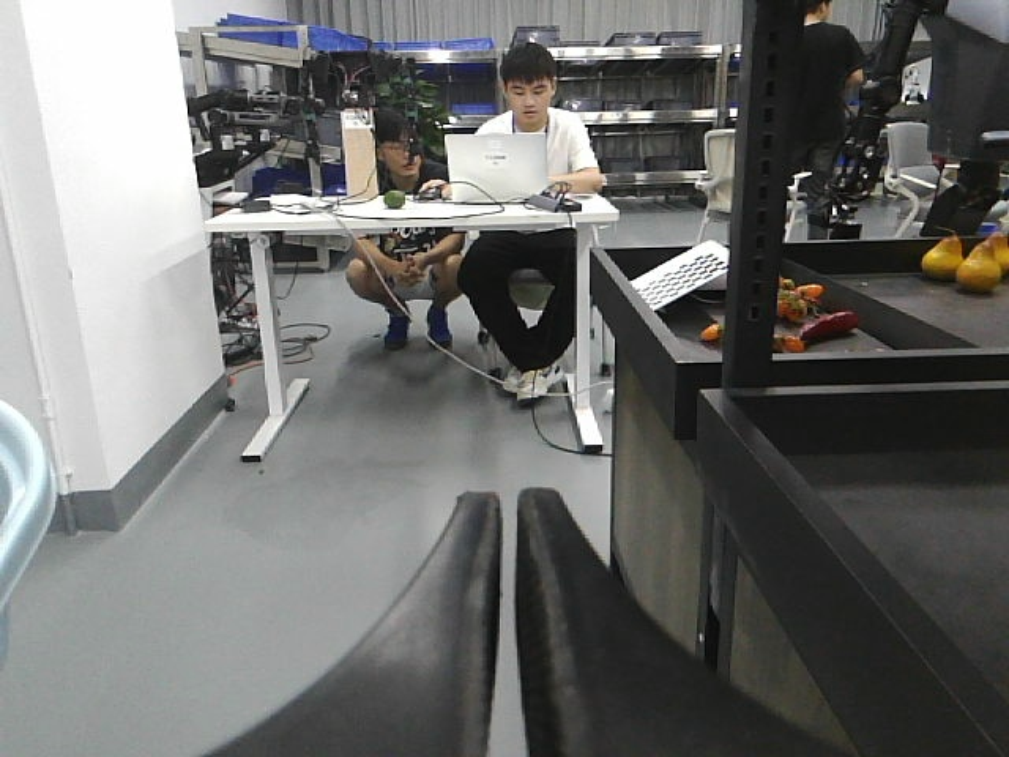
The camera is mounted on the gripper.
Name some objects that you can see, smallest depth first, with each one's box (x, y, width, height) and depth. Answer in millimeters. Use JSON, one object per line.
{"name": "red chili pepper", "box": [798, 311, 61, 31], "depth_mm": 1233}
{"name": "orange vegetable", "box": [796, 284, 29, 17], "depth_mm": 1365}
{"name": "white keyboard", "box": [631, 240, 97, 71], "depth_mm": 1424}
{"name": "yellow pear", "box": [955, 243, 48, 50], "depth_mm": 1444}
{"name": "yellow pear", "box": [921, 233, 42, 48], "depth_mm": 1535}
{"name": "white desk", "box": [205, 196, 415, 266], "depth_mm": 2260}
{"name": "green avocado", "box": [383, 189, 22, 21], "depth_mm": 2432}
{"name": "white laptop", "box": [445, 132, 105, 71], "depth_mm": 2437}

